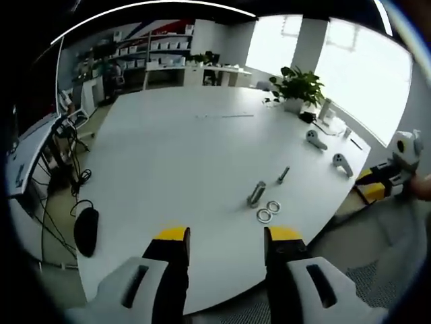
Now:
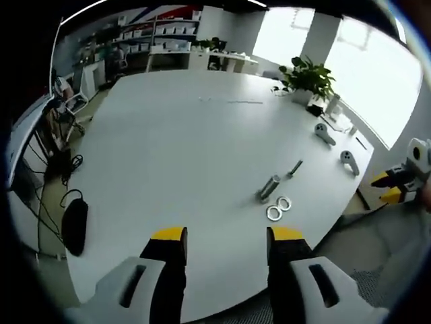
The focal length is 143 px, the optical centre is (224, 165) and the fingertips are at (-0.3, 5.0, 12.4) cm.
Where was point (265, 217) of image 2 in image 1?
[256, 219]
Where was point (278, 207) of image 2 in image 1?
[269, 210]
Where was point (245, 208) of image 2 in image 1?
[238, 212]
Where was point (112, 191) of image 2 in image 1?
[119, 201]
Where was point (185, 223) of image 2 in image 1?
[185, 226]
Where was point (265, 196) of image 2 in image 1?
[255, 201]
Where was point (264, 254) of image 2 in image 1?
[261, 255]
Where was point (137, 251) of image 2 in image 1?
[141, 252]
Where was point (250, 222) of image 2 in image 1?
[242, 224]
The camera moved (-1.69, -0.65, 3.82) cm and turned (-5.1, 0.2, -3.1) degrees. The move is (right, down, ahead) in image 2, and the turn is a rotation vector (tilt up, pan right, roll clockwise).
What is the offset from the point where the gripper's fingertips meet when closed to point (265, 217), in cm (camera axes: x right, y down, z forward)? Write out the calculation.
In image 1: (256, 219)
Lens distortion: too large to triangulate
Depth by eye ≈ 25.5 cm
Right of the camera ≈ 7.8 cm
Down from the camera ≈ 10.0 cm
From the fingertips = (right, down, depth) - fingertips = (7.8, 10.0, 25.5) - (-0.3, 5.0, 12.4) = (8.1, 5.0, 13.1) cm
Between the fingers? no
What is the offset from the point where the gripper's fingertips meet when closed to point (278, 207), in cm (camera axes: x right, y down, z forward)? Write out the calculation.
In image 1: (269, 210)
Lens distortion: too large to triangulate
Depth by eye ≈ 27.4 cm
Right of the camera ≈ 11.2 cm
Down from the camera ≈ 8.8 cm
From the fingertips = (right, down, depth) - fingertips = (11.2, 8.8, 27.4) - (-0.3, 5.0, 12.4) = (11.5, 3.8, 15.0) cm
Between the fingers? no
